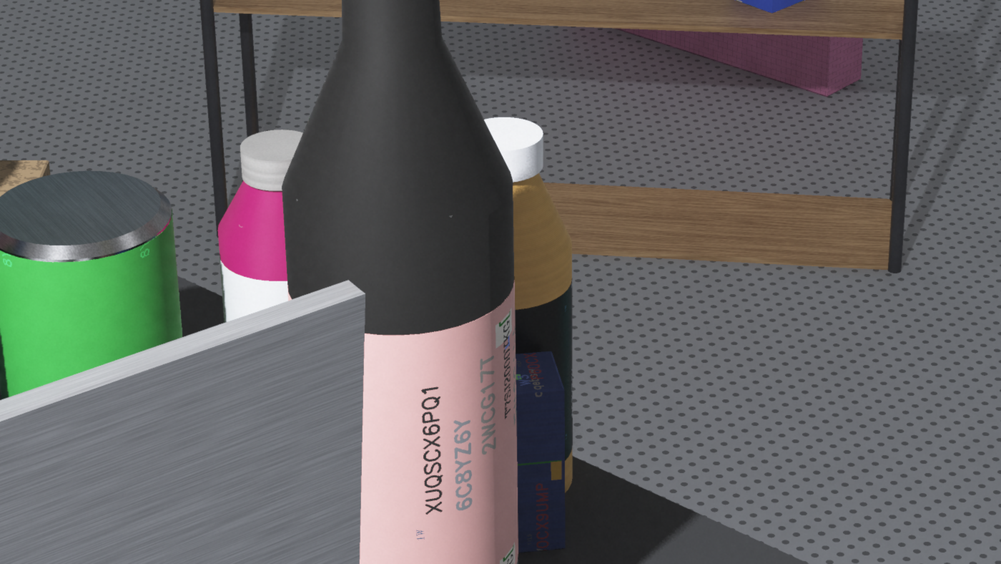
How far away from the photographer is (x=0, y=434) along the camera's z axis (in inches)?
26.22

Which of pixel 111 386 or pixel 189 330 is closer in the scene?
pixel 111 386

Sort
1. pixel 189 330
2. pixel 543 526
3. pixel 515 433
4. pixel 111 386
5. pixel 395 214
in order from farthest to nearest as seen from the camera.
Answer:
1. pixel 189 330
2. pixel 543 526
3. pixel 515 433
4. pixel 395 214
5. pixel 111 386

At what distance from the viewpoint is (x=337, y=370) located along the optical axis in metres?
0.729

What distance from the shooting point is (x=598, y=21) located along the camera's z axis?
2974 millimetres

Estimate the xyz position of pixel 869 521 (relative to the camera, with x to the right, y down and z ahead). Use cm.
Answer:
(36.4, 23.6, 259.5)

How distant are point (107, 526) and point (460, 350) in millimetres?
183

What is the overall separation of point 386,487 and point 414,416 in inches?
1.14

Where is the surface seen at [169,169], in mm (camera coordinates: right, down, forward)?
(-420, -143, 3337)

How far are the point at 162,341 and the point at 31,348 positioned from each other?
51 millimetres

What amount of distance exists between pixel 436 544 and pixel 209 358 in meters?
0.209

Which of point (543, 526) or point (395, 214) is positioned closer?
point (395, 214)

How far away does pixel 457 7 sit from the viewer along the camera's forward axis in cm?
301.6

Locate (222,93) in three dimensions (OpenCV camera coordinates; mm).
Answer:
(-376, -254, 3546)

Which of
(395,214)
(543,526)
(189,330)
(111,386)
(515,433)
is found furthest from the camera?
(189,330)

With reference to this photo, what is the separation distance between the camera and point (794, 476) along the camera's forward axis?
8.761 ft

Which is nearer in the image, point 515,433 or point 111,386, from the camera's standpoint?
point 111,386

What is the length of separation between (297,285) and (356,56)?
0.268 feet

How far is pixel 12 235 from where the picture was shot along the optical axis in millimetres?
1004

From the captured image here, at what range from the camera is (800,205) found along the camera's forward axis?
10.514 feet

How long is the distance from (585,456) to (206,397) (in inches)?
79.50

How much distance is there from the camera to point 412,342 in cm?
84.9

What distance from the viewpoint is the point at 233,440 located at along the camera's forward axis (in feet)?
2.353
